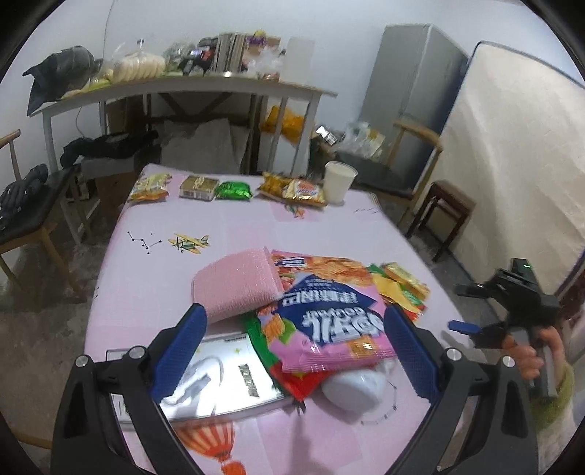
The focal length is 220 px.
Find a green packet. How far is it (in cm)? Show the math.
Pixel: (230, 190)
Edges: (215, 190), (251, 190)
Span in the image = 251 - 215 = 36 px
True span: about 7.4 cm
Distance = focal length * true span / span in the image = 220 * 7.4 / 36 = 45.2 cm
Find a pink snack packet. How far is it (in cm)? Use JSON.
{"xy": [325, 323], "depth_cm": 19.0}
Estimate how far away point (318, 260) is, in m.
0.33
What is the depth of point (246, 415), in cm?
16.7
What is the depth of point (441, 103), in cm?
122.7
